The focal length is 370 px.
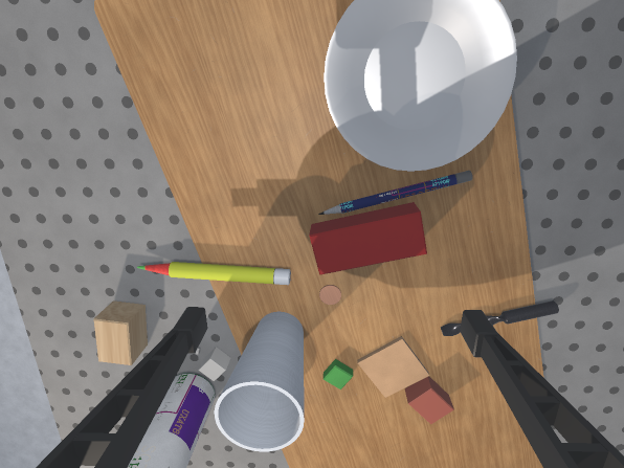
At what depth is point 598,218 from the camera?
0.33 meters

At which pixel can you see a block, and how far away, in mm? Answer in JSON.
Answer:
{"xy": [368, 239], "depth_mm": 313}

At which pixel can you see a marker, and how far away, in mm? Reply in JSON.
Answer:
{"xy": [222, 272], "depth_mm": 353}

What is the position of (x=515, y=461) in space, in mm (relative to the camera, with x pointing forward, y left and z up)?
(427, -234, -261)

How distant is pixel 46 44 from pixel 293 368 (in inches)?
13.10

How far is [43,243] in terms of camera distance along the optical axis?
0.37 meters

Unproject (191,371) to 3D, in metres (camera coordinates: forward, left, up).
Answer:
(0.415, 0.133, -0.151)

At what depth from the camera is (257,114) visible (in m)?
0.32

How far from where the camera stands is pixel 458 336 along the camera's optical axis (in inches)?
14.80

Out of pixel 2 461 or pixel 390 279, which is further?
pixel 2 461

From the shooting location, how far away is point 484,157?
0.32 meters

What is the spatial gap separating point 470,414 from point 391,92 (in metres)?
0.35

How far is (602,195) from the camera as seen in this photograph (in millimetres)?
321

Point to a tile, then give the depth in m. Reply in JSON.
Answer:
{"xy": [393, 366], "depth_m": 0.387}

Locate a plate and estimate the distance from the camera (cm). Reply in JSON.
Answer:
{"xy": [420, 71], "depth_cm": 29.3}

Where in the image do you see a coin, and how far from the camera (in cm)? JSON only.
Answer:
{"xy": [330, 294], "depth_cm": 36.7}

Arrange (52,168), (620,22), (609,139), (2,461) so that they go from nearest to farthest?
(620,22) < (609,139) < (52,168) < (2,461)

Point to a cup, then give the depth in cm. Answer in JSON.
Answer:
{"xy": [261, 405], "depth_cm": 32.9}

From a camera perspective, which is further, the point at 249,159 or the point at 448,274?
the point at 448,274

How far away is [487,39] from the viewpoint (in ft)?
0.90

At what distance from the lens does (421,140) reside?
30.5 centimetres

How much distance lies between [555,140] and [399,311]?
20.2 centimetres

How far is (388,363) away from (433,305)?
0.08m
